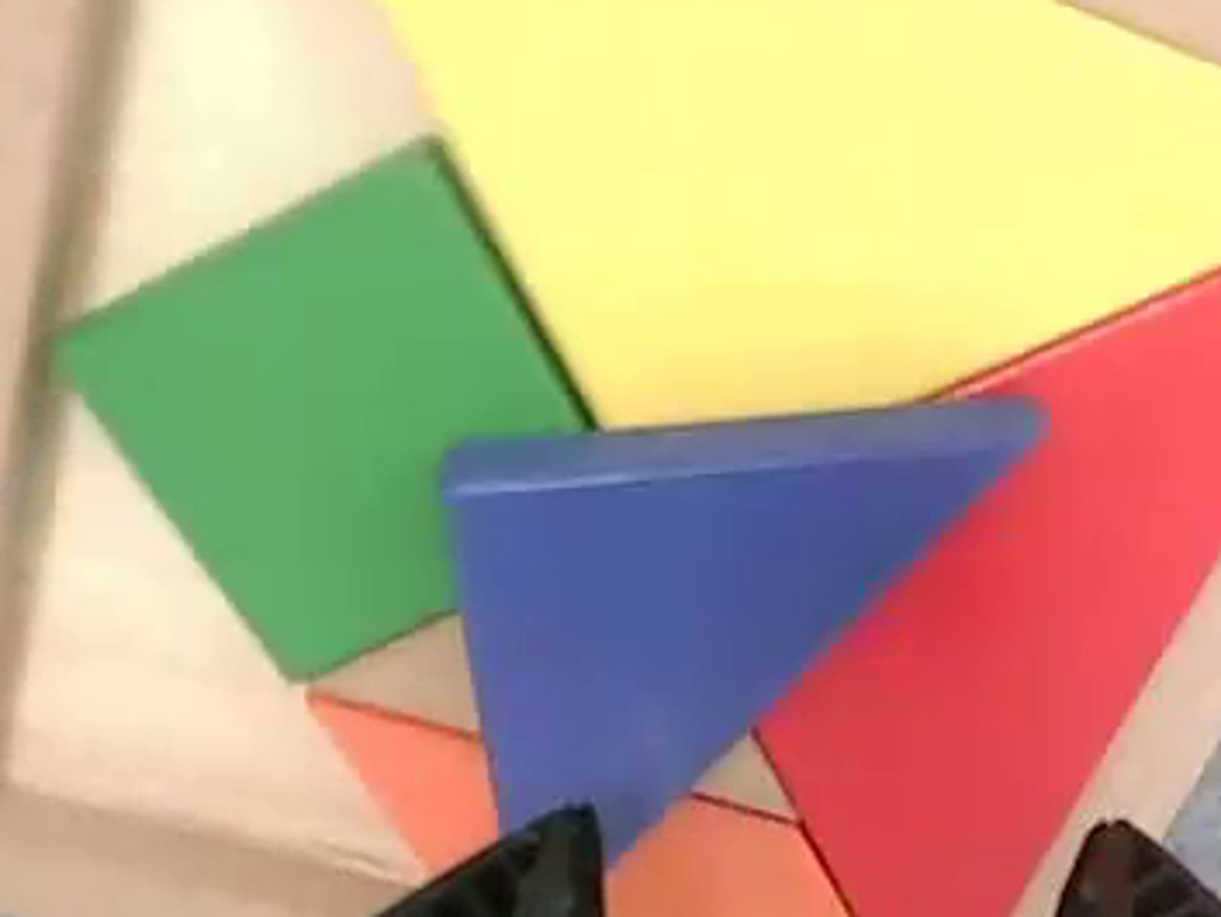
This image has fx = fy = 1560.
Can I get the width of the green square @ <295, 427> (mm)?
37 mm
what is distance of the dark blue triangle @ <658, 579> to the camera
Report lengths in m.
0.134 m
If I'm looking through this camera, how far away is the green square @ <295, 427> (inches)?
5.3 in
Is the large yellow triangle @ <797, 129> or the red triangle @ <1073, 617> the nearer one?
the large yellow triangle
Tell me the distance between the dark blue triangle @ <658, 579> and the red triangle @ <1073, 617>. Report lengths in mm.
41 mm
